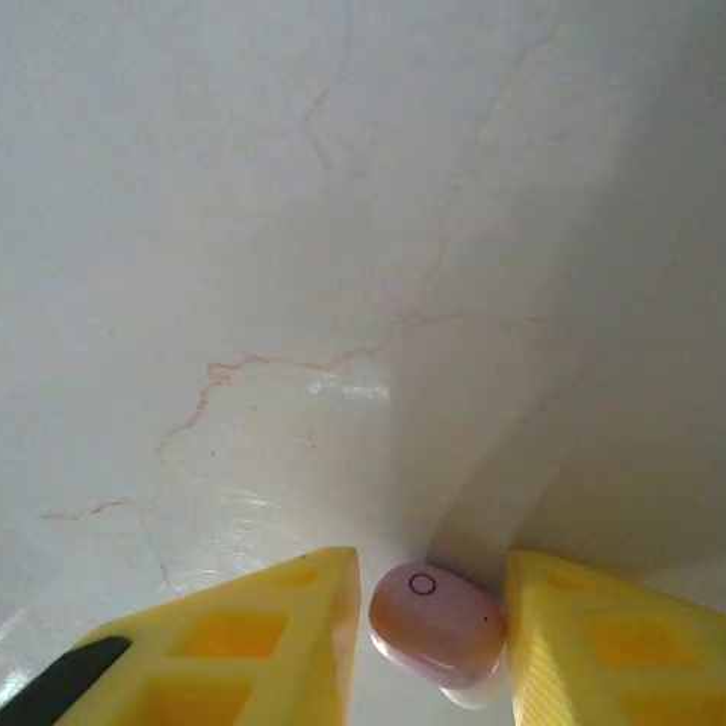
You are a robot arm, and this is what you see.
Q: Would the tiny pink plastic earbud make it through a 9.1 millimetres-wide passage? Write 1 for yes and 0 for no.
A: 0
